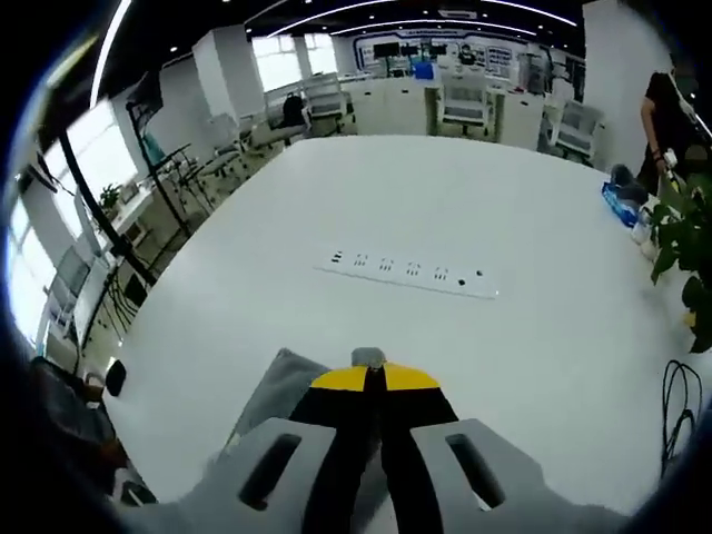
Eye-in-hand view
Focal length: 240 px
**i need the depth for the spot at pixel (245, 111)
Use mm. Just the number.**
3102

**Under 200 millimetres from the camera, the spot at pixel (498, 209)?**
No.

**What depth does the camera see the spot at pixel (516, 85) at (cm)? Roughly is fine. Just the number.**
181

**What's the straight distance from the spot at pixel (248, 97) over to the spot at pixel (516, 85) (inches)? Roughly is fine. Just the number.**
165

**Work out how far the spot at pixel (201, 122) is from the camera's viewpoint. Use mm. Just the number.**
2995

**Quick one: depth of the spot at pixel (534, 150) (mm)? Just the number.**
1786

